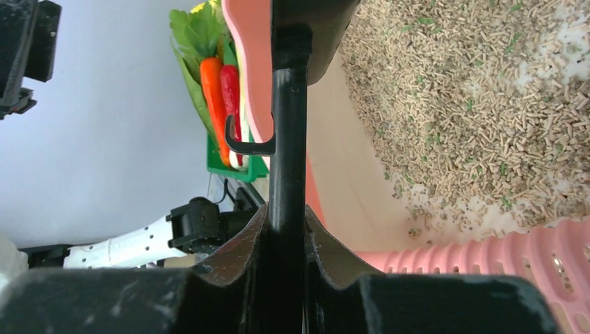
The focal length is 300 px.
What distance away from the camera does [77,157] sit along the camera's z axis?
645 mm

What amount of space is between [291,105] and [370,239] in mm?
211

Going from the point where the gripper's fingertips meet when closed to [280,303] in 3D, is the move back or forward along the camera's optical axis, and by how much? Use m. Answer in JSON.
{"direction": "back", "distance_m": 0.044}

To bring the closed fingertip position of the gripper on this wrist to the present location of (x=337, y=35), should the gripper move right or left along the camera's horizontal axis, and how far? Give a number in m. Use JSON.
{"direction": "right", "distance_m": 0.018}

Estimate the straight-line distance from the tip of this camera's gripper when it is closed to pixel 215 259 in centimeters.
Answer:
6.9

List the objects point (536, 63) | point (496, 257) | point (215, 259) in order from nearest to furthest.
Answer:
point (215, 259) < point (496, 257) < point (536, 63)

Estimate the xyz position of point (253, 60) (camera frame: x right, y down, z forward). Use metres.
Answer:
(-0.038, -0.099, 0.274)

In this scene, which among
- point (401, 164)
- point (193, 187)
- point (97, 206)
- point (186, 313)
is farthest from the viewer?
point (193, 187)

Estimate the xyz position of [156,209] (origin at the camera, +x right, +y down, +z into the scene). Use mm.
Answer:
(-369, 108, 795)

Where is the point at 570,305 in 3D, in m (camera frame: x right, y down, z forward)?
(0.112, 0.055, 0.121)

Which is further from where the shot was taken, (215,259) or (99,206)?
(99,206)

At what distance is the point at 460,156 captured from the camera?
0.235 m

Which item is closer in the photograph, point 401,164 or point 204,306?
point 204,306

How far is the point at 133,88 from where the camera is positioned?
25.22 inches

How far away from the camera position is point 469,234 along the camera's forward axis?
23.8 centimetres

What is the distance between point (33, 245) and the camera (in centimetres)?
67.8

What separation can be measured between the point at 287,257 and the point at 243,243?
0.019m

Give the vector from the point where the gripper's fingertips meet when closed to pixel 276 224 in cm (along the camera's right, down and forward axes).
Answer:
(-0.3, -0.1, -4.1)

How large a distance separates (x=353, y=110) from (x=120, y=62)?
526mm

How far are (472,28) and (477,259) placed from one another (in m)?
0.173

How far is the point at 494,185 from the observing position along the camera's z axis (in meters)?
0.221

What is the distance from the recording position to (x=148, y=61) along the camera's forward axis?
634mm

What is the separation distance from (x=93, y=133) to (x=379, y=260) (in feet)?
2.185

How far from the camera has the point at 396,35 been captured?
28.6 cm

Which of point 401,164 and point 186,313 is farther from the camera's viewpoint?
point 401,164

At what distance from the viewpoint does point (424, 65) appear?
26.2 centimetres
